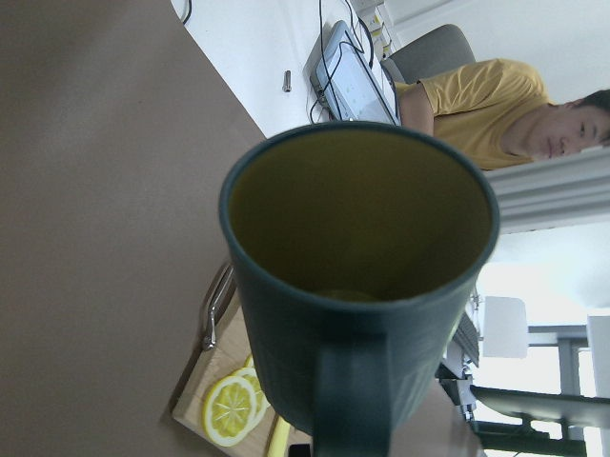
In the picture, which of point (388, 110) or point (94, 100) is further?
point (388, 110)

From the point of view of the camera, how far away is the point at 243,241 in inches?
5.85

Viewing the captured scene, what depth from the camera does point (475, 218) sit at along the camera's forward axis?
13.0cm

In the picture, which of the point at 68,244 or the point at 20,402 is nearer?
the point at 20,402

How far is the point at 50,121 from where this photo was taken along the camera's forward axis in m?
0.312

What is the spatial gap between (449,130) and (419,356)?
1.245 meters

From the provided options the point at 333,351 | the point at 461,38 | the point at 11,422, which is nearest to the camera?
the point at 333,351

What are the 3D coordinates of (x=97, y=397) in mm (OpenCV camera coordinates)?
(-149, 120, 318)

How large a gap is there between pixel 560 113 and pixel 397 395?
1.252 m

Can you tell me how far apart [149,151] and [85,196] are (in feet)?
0.244

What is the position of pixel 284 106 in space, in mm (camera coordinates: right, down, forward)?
(-35, -209, 742)

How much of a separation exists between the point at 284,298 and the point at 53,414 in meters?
0.272

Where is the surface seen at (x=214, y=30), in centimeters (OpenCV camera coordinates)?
(-12.6, -27.9, 61.7)

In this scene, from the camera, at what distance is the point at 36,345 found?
28.8cm

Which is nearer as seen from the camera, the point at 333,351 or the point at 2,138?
the point at 333,351

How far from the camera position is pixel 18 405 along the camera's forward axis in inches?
10.81

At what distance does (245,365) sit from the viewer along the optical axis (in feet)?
1.382

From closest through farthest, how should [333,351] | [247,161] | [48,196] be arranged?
[333,351]
[247,161]
[48,196]

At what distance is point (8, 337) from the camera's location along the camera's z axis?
27.4cm

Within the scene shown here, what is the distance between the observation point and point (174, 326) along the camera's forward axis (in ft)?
1.253

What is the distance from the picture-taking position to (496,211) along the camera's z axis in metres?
0.121

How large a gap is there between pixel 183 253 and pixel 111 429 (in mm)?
150

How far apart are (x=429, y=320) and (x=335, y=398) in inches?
1.11
